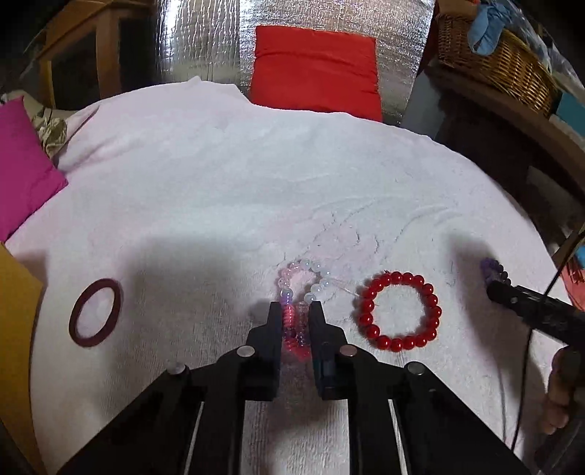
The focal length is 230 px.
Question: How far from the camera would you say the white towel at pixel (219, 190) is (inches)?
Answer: 7.9 inches

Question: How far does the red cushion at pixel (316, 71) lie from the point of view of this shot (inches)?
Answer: 19.4 inches

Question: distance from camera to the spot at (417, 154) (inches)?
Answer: 13.5 inches

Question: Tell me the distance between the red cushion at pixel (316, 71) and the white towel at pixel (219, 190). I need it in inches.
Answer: 22.2 inches

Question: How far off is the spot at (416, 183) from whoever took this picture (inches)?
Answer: 10.0 inches

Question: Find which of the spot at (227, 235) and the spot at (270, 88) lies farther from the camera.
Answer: the spot at (270, 88)

